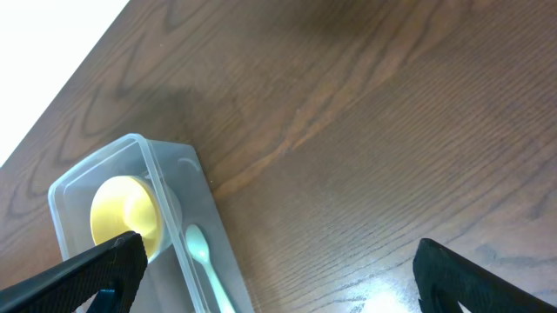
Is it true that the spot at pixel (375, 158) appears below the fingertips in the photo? No
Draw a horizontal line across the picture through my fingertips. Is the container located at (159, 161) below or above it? Above
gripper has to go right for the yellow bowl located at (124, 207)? No
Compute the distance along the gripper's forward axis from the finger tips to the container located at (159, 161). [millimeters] 201 millimeters
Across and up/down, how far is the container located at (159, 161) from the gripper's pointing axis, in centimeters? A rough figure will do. Left by 13 centimeters, down by 6 centimeters
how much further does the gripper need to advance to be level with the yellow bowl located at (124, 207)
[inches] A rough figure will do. 9 inches
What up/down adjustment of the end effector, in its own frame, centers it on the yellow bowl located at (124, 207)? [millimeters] Down by 138 millimeters
